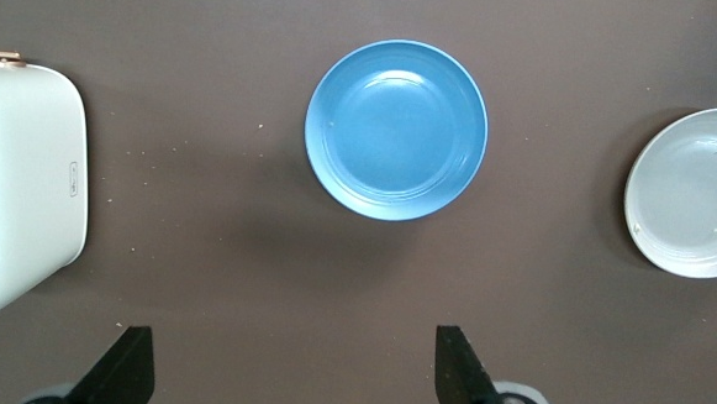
Question: Which way, left or right, would I slide the gripper in a photo edit to move it away from the white toaster?
Answer: right

Question: From the camera's view, to which side is the white toaster displaced from the gripper, right or left?
Answer: left

